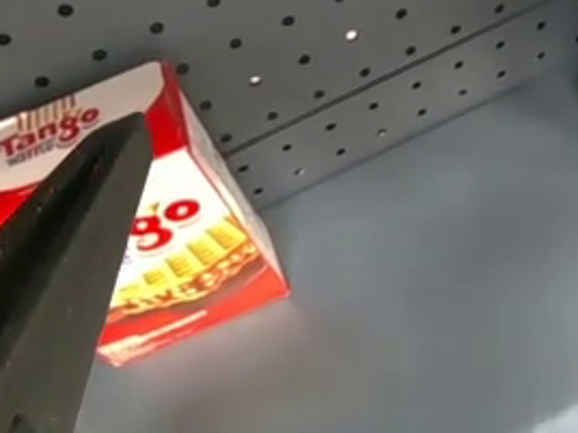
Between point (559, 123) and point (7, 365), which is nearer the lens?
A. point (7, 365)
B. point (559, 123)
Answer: A. point (7, 365)
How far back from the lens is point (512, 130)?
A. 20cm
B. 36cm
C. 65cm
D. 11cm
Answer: B. 36cm
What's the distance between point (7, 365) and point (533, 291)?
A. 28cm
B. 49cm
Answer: A. 28cm
